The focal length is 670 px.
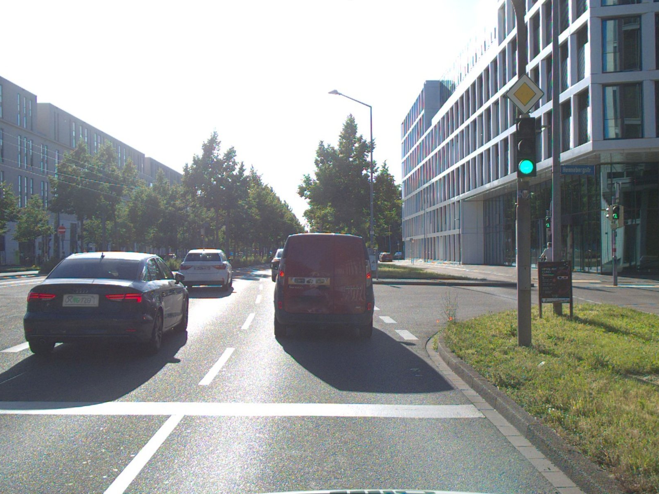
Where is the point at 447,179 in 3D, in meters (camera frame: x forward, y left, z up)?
(77.99, -13.91, 7.61)

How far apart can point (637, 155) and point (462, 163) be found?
32486mm

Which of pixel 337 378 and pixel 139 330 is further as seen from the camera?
pixel 139 330

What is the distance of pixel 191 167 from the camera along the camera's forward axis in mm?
55503

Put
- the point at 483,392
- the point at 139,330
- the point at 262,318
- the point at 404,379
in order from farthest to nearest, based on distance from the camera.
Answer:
the point at 262,318
the point at 139,330
the point at 404,379
the point at 483,392

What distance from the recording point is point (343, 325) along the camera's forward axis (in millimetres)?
10927

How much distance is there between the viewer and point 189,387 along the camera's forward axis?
24.1ft

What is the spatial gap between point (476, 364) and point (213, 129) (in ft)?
164

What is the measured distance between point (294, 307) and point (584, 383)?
5.40 metres

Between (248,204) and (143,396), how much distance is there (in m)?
58.2

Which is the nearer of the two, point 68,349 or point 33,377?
point 33,377

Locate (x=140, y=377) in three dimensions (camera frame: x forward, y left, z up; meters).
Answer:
(8.04, 2.27, -1.49)

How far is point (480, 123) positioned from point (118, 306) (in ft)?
187

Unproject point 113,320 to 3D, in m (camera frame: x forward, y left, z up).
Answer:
(8.43, 2.71, -0.88)

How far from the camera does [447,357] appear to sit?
30.5ft

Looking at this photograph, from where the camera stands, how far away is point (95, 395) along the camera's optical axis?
698 cm

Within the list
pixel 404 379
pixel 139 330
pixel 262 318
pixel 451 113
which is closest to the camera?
pixel 404 379

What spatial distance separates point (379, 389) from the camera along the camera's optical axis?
732cm

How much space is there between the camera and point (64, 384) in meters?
7.65

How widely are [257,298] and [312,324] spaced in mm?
9490

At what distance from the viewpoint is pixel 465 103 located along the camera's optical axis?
221 feet

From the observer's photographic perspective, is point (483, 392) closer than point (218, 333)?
Yes

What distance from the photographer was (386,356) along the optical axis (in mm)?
9772
